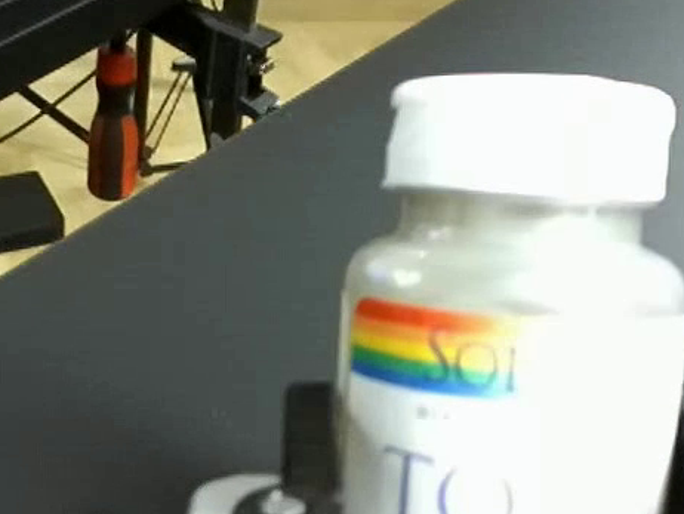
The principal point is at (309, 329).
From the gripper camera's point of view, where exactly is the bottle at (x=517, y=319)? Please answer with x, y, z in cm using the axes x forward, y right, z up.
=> [14.0, 2.7, 0.1]
